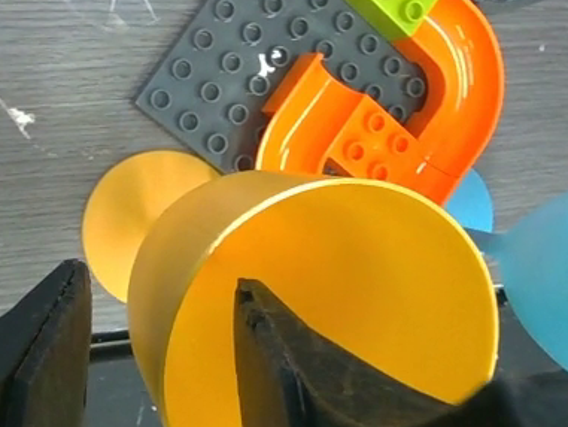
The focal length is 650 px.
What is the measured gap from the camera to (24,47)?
0.256 meters

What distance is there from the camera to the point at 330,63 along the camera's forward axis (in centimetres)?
30.5

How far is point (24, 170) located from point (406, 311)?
0.562 ft

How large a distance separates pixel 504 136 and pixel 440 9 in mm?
90

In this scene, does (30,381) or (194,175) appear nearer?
(30,381)

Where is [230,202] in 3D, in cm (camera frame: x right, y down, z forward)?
(-1.3, -0.3, 14.7)

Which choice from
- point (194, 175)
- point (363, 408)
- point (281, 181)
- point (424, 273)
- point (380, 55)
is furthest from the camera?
point (380, 55)

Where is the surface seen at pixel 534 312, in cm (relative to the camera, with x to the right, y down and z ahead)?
(8.9, 3.6, 25.0)

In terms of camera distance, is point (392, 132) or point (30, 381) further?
point (392, 132)

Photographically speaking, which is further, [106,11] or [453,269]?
[106,11]

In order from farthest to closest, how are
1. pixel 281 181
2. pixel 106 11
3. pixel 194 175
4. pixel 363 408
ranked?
pixel 194 175 → pixel 106 11 → pixel 281 181 → pixel 363 408

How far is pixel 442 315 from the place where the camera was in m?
0.172

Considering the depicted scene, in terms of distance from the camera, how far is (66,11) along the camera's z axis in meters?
0.260

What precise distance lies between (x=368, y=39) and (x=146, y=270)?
19.2 centimetres

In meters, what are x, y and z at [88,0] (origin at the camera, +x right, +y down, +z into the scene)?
(-0.083, -0.090, 0.263)

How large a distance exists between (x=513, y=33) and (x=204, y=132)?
0.176 meters

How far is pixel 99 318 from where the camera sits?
0.288 m

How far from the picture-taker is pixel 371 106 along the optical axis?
0.971ft

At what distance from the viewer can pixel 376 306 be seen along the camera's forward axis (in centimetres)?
18.8

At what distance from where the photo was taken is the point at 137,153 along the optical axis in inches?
11.14

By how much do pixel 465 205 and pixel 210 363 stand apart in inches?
8.69

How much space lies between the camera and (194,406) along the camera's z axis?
159 mm

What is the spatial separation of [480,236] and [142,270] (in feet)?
0.623
